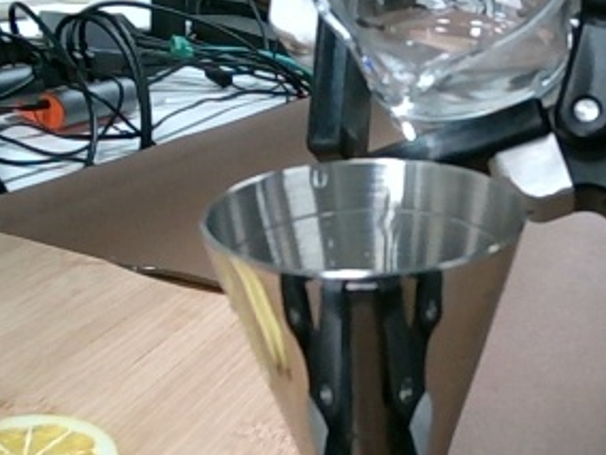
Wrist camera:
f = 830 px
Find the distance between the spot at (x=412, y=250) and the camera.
It's about 14.2 cm away.
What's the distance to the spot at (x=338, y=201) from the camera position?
Estimated at 14.5 cm.
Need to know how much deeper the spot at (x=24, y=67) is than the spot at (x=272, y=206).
Something like 62.0 cm.
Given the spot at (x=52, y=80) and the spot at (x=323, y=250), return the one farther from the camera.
It would be the spot at (x=52, y=80).
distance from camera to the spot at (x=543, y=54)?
Its depth is about 15.5 cm.
